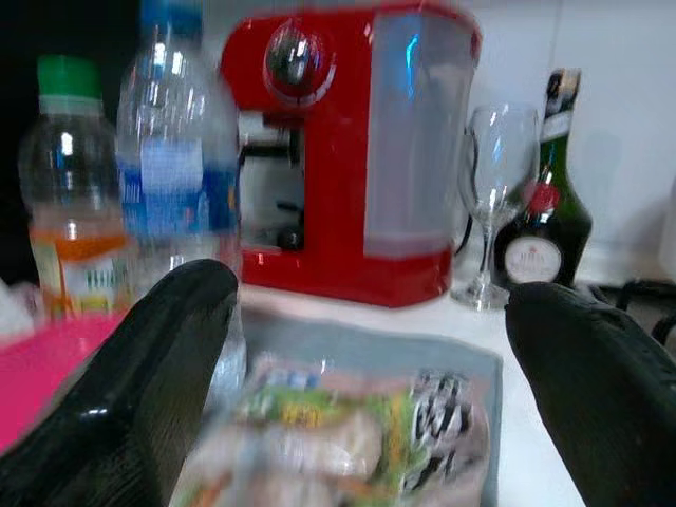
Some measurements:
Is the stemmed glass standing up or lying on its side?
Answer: Standing upright
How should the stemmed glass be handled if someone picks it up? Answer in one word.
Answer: Gently
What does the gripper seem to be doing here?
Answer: It seems to be reaching toward the printed plastic package lying on the grey surface, perhaps to pick it up.
How far is the dark bottle at (544, 202) from where the picture was taken? Reply in plain English.
Answer: The dark bottle at (544, 202) has a depth from the camera of 43.9 cm.
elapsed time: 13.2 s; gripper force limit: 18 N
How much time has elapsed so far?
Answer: So far, 13.2 s have elapsed.
